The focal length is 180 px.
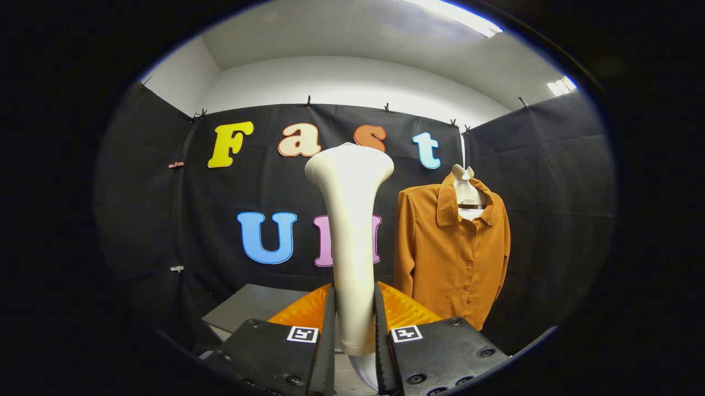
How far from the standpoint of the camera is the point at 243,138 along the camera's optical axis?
832 millimetres

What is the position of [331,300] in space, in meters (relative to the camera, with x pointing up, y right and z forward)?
(-0.074, -0.016, 0.107)

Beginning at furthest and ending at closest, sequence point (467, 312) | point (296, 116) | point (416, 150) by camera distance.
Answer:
point (416, 150) → point (296, 116) → point (467, 312)

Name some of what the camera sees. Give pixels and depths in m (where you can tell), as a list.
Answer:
- hanger (466, 190)
- steamer (351, 242): 0.126 m

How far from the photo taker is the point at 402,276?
433mm

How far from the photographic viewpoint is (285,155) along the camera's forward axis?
2.934 feet

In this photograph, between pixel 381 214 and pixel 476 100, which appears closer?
pixel 381 214

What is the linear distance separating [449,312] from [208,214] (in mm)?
1211

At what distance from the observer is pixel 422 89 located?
45.63 inches

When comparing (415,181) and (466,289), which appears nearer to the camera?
(466,289)

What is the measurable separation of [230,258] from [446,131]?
176.2cm

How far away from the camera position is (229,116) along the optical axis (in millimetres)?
807

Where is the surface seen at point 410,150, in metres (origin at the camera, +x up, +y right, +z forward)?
(0.407, 0.348, 1.076)

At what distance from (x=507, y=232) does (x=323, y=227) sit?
0.856 m

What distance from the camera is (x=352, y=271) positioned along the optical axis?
12.0cm

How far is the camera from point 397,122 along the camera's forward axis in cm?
107.3

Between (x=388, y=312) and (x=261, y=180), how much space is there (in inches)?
37.54

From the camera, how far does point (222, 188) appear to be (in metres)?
0.795
